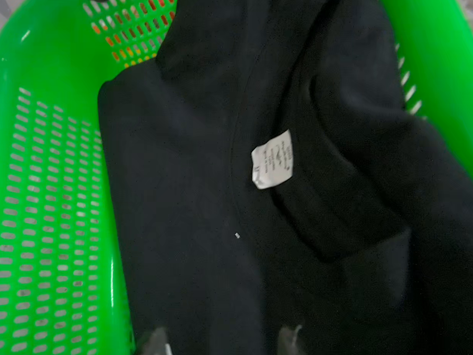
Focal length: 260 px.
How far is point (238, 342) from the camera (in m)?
0.153
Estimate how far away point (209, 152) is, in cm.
19.2
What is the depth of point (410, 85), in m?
0.115
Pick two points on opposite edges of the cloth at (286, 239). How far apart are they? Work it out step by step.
True size ≈ 18.7 cm
Edge pixels: (131, 315), (454, 159)
Size in pixels = √((454 − 131)² + (315 − 159)²) = 359 px
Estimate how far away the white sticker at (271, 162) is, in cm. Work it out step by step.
True size ≈ 2.8 cm
Edge pixels: (270, 140), (274, 186)
Size in pixels = √((274 − 270)² + (186 − 140)²) = 46 px
Depth = focal length × true size / size in pixels = 260 × 2.8 / 46 = 15.8 cm
